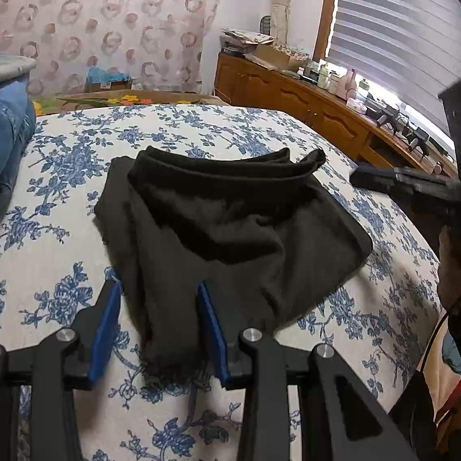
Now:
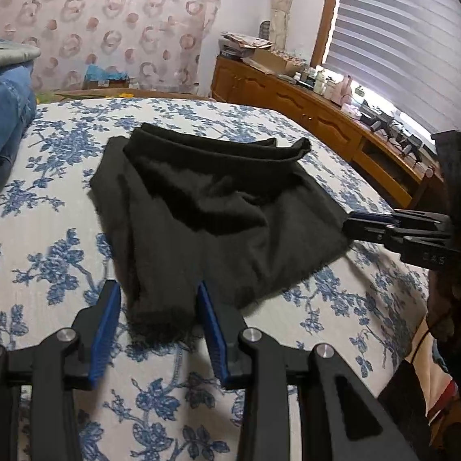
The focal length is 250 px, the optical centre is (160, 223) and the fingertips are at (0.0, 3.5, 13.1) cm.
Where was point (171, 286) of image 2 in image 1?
[182, 325]
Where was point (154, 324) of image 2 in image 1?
[168, 365]
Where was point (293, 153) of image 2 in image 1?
[307, 167]
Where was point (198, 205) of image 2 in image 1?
[209, 235]
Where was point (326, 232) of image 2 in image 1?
[340, 248]
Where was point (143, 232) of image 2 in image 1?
[153, 268]
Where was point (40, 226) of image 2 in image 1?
[44, 260]
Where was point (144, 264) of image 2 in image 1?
[154, 304]
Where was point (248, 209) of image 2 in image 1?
[262, 233]
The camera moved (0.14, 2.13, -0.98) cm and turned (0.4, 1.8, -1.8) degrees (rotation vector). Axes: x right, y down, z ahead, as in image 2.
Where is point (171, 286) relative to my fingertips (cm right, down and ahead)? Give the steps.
Same point in image 1: (182, 325)
Lens distortion: too large to triangulate
Depth ≈ 12.2 cm
Right of the camera = (x − centre x) × depth ÷ focal length = (171 − 160) × 12.2 ÷ 250 = 0.5 cm
Down from the camera = (y − centre y) × depth ÷ focal length = (286 − 223) × 12.2 ÷ 250 = 3.1 cm
From the fingertips = (right, down, depth) − fingertips = (0.5, 3.1, 12.2) − (0.0, 3.5, 13.1) = (0.5, -0.4, -0.9) cm
Would closing now pinch that exact spot? yes
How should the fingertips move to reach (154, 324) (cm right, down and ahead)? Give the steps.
Same point in image 1: (168, 365)
Lens distortion: too large to triangulate
Depth ≈ 12.5 cm
Right of the camera ≈ -0.3 cm
Down from the camera ≈ 5.4 cm
From the fingertips = (right, down, depth) − fingertips = (-0.3, 5.4, 12.5) − (0.0, 3.5, 13.1) = (-0.3, 1.9, -0.6) cm
Would closing now pinch that exact spot? maybe
